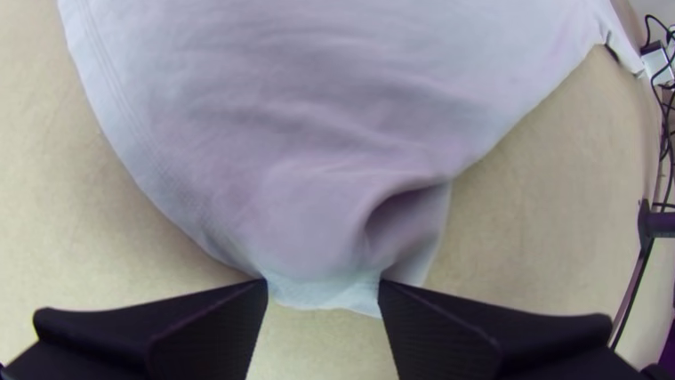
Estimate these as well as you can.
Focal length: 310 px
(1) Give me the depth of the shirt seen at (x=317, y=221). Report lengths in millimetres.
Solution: 112 mm.
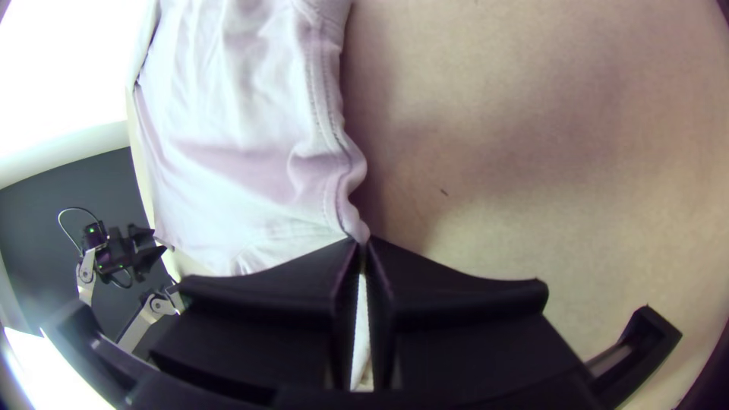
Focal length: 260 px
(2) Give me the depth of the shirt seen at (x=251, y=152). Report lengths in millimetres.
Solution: 167 mm.
